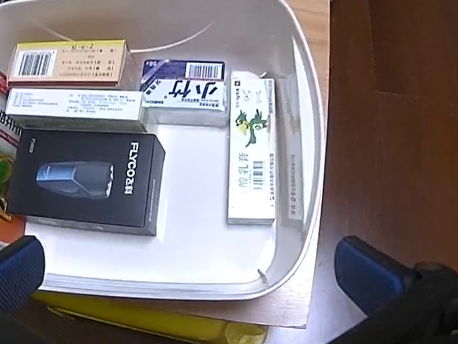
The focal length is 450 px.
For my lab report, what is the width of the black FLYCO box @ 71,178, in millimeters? 82 millimeters.
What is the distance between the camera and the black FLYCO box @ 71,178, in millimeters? 368 millimeters.
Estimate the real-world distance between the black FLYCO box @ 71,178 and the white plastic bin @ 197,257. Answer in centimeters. 12.6 centimeters.
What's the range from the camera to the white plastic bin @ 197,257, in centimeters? 37.6 centimeters.
